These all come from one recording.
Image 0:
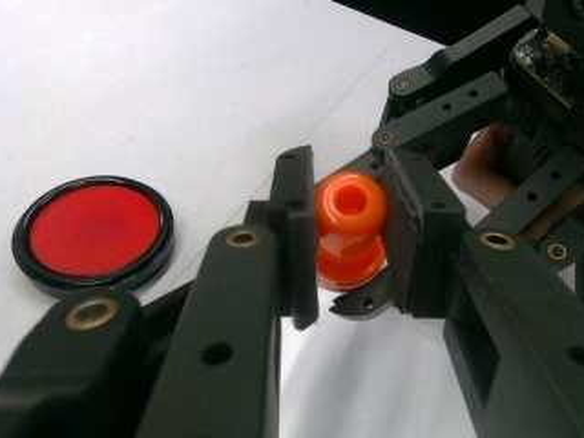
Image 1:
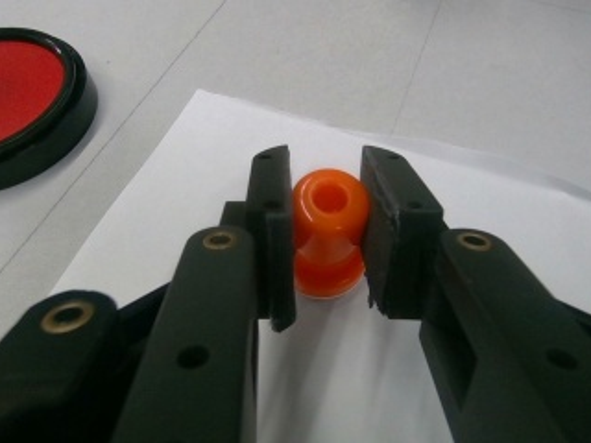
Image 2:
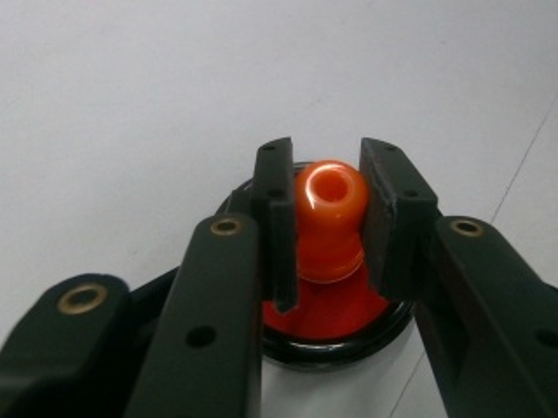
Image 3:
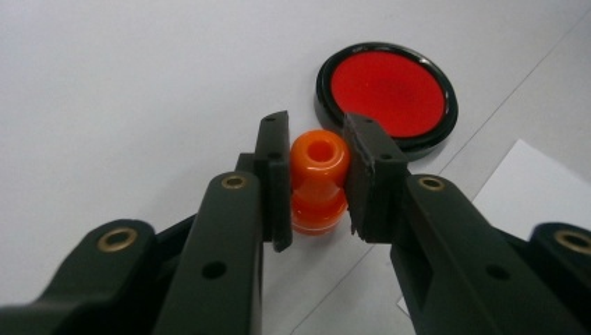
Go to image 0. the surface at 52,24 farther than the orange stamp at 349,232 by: 22.9 centimetres.
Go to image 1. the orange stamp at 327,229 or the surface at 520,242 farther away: The surface at 520,242.
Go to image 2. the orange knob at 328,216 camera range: 9.4 centimetres.
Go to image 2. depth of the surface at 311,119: 16.2 centimetres.
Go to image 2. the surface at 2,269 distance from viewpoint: 12.9 centimetres.
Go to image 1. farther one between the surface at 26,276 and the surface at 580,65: The surface at 580,65.
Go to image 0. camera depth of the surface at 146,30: 34.8 centimetres.
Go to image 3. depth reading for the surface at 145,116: 14.1 centimetres.
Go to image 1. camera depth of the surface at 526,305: 5.9 centimetres.
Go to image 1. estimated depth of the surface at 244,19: 17.6 centimetres.
